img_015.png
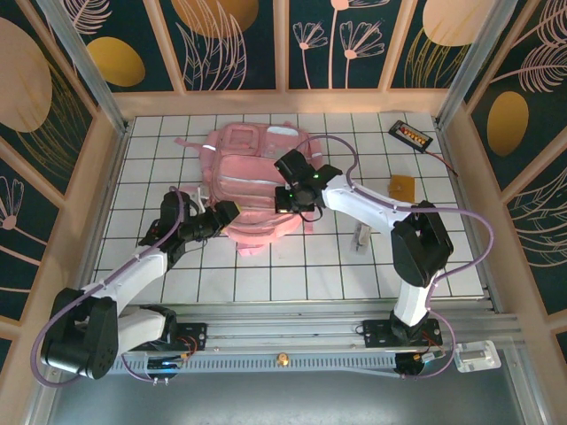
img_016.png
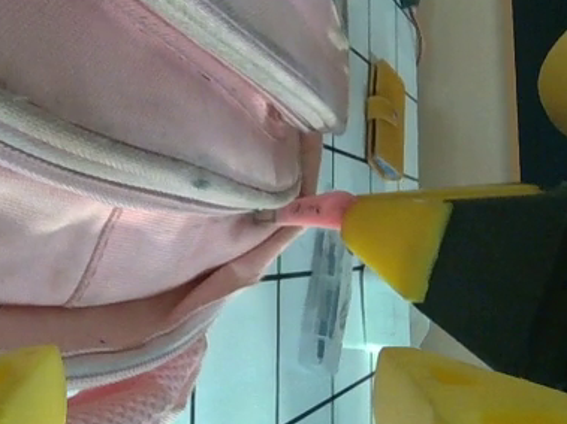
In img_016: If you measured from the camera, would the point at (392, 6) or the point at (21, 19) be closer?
Pretty sure it's the point at (21, 19).
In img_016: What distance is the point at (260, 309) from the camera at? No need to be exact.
That's 0.38 meters.
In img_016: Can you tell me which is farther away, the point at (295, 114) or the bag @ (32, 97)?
The point at (295, 114), by depth.
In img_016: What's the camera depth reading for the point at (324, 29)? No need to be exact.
It's about 0.19 meters away.
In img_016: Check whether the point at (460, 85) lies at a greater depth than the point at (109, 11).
yes
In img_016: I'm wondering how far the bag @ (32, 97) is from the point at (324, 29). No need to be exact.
Roughly 0.12 meters.
